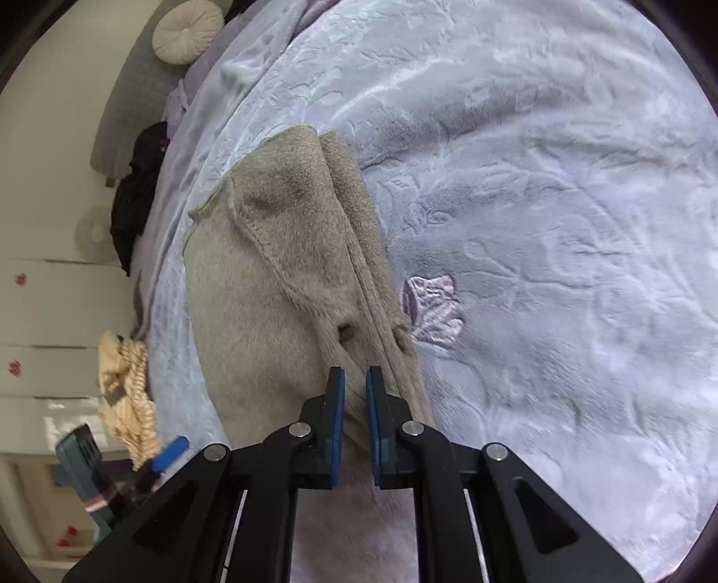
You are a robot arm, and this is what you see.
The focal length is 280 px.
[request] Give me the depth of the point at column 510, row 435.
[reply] about 9.9 centimeters
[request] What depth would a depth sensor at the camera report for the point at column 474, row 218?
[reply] about 12.5 centimeters
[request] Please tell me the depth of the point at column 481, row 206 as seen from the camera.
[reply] about 12.3 centimeters
